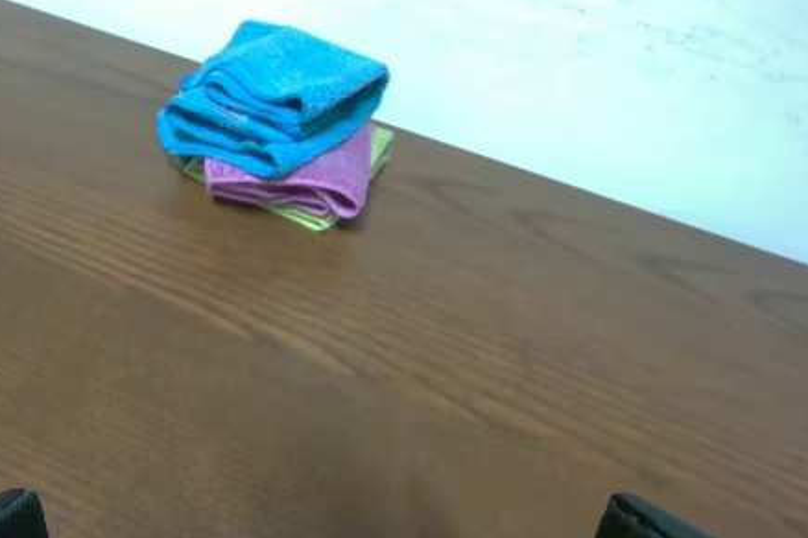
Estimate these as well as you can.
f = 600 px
Gripper direction (vertical, image) to get away from the blue cloth at column 281, row 96: down.
Keeping the gripper fixed, to line up with it the blue cloth at column 281, row 96 would have to be pushed in this view to the right.
The sideways direction that takes the gripper toward the lime-green cloth at column 190, row 164 is left.
